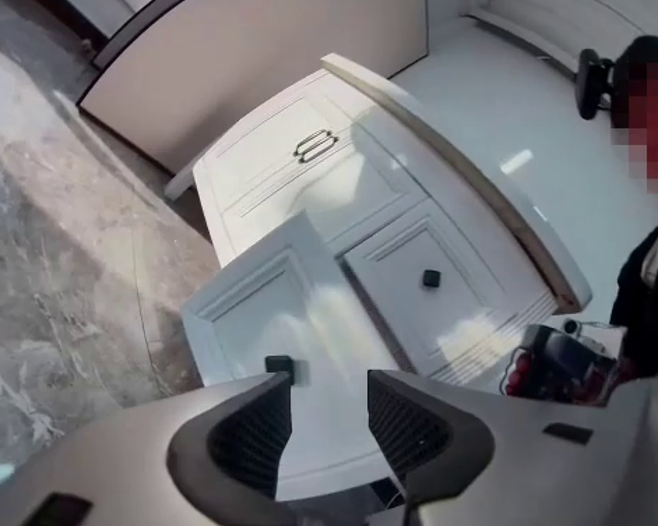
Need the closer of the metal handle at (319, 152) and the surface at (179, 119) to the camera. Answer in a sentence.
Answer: The nearer to the camera, of the metal handle at (319, 152) and the surface at (179, 119), is the metal handle at (319, 152).
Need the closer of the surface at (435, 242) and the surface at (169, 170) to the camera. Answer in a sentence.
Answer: The nearer to the camera, of the surface at (435, 242) and the surface at (169, 170), is the surface at (435, 242).
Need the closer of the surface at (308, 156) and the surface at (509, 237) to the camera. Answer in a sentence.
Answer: The nearer to the camera, of the surface at (308, 156) and the surface at (509, 237), is the surface at (509, 237).
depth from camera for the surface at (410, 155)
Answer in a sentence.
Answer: The surface at (410, 155) sits 0.453 m from the camera.
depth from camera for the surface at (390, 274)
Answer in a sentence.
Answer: Measured from the camera, the surface at (390, 274) is 0.402 m away.
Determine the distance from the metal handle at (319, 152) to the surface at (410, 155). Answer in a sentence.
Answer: The straight-line distance between the metal handle at (319, 152) and the surface at (410, 155) is 0.230 m.
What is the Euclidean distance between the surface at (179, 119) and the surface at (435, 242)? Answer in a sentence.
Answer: The estimated distance from the surface at (435, 242) to the surface at (179, 119) is 0.998 m.
